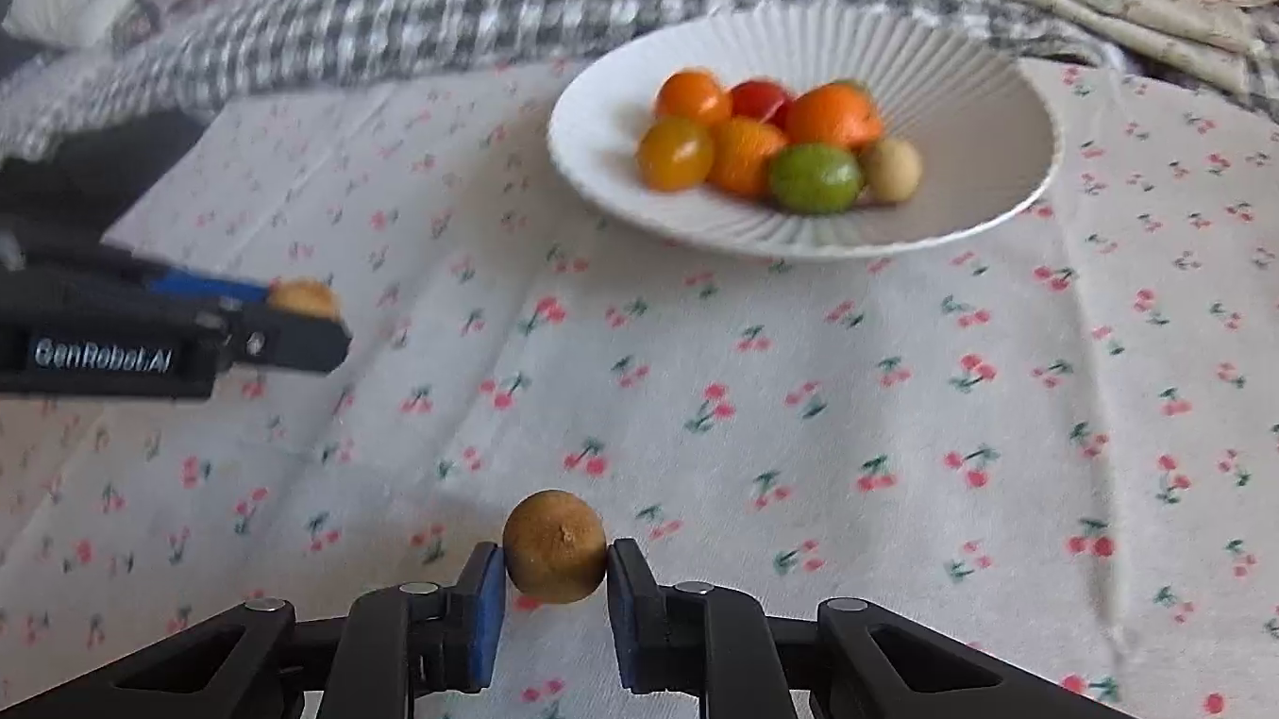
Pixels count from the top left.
In terms of width, is the tomato seen at x=676, y=155 larger than 0.6 inches?
(A) No
(B) Yes
B
Is the white ribbed bowl seen at x=980, y=125 sitting left or right of the tomato seen at x=676, y=155 in the photo?
(A) left
(B) right
B
Getting the cherry-print cloth seen at x=1042, y=436 to the tomato seen at x=676, y=155 means moving it which way on screen, right or left?
(A) right
(B) left
B
The cherry-print cloth seen at x=1042, y=436 remains still. In the picture, must the tomato seen at x=676, y=155 travel down or up to get to it?
(A) up
(B) down
B
For the cherry-print cloth seen at x=1042, y=436 to reach the white ribbed bowl seen at x=980, y=125, which vertical direction in the image does it need to move?
(A) down
(B) up
B
